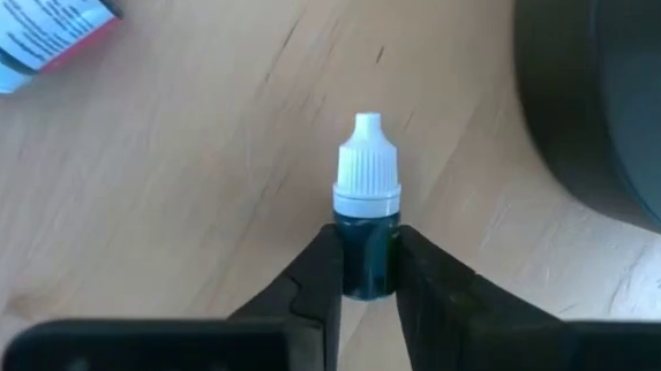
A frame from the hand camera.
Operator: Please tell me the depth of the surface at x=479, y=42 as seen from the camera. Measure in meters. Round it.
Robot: about 0.10 meters
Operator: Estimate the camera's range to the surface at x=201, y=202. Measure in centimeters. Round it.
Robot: about 10 centimeters
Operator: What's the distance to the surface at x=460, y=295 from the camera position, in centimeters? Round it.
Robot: about 7 centimeters
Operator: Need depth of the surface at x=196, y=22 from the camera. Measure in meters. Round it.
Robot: about 0.09 meters
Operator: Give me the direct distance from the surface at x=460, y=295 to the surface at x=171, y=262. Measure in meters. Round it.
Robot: about 0.07 meters
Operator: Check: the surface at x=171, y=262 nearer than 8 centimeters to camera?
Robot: no
